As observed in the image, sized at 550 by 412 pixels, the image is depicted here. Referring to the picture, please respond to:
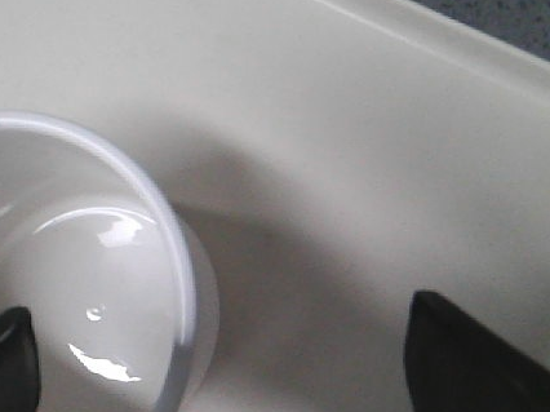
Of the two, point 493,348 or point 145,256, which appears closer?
point 493,348

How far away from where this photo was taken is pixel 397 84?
9.16 inches

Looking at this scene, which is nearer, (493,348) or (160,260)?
(493,348)

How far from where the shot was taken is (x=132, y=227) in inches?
8.91

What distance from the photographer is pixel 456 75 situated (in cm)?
23.2

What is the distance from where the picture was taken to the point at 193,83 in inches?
9.25

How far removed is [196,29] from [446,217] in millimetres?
114

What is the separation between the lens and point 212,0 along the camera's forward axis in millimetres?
240

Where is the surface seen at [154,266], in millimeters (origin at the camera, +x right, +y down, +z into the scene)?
(-43, 22, 224)

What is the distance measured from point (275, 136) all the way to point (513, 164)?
0.268 ft

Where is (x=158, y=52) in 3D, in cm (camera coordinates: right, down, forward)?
(-4.4, -5.9, 23.7)

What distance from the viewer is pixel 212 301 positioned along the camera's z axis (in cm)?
22.1

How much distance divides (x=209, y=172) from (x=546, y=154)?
116 mm

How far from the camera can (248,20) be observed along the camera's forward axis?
238 mm

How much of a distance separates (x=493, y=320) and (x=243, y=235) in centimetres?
8.7

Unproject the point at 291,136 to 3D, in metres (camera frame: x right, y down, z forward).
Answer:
(0.006, -0.025, 0.231)

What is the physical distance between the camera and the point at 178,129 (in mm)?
232

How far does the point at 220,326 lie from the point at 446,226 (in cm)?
8.4

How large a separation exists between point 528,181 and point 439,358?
140mm

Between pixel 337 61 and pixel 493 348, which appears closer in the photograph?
pixel 493 348

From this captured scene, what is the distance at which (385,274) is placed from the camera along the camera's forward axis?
0.222m
